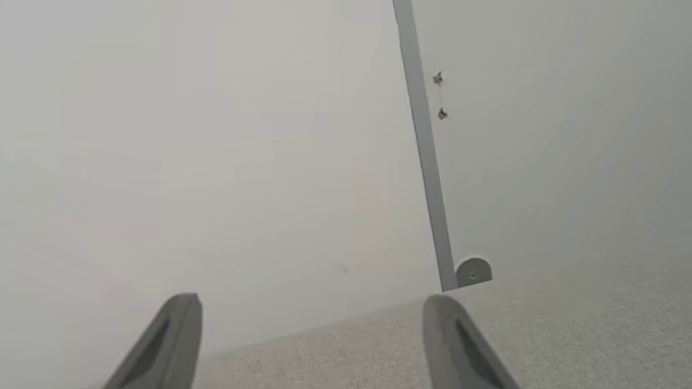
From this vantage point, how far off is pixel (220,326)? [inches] 23.8
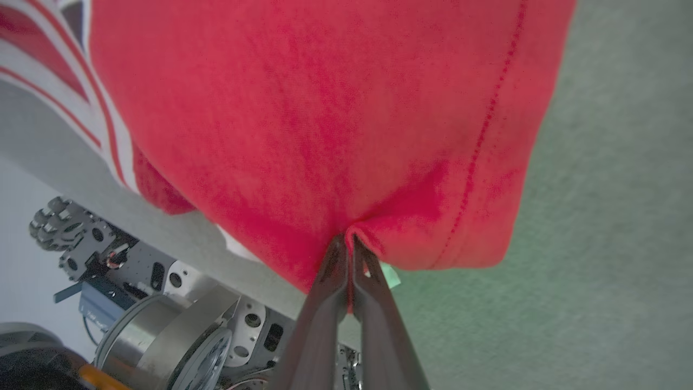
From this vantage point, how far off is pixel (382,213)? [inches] 4.2
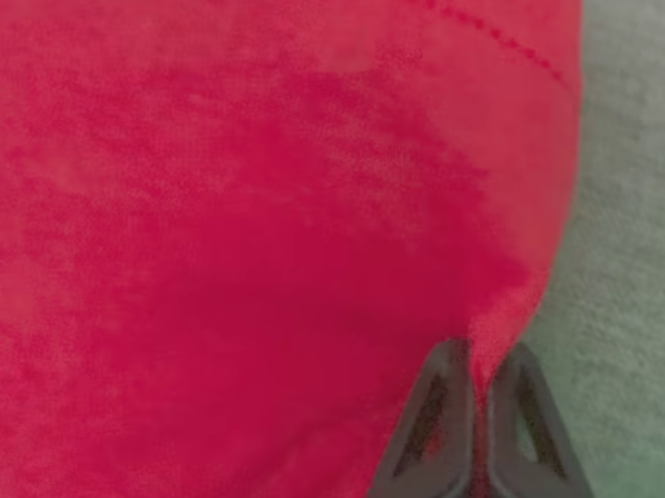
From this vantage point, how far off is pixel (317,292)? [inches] 4.2
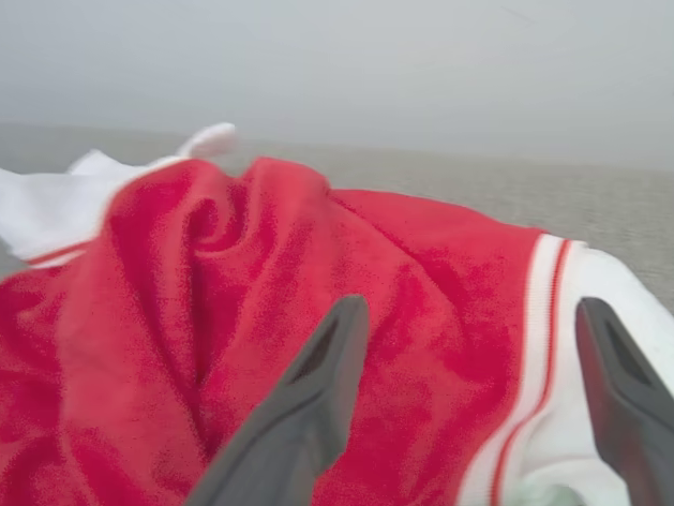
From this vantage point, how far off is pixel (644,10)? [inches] 15.0
